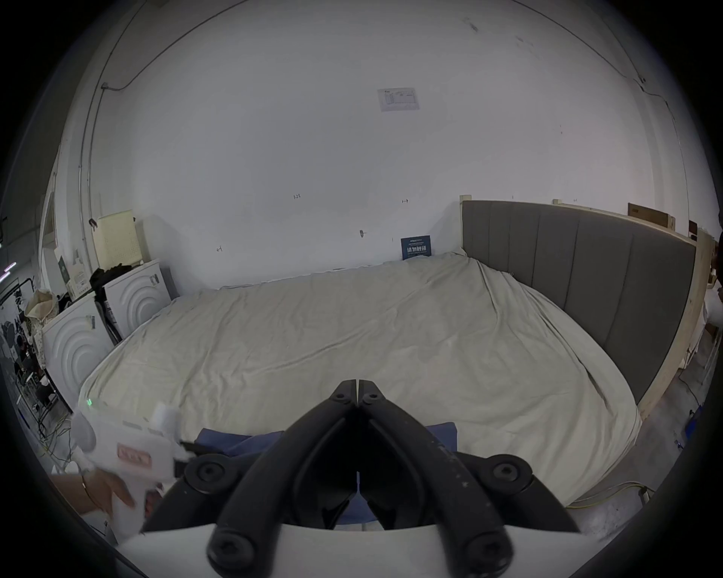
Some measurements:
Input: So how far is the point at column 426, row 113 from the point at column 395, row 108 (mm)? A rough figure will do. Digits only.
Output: 181
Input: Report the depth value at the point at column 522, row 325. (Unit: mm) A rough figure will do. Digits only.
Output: 444
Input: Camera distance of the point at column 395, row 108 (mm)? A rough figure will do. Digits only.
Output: 917
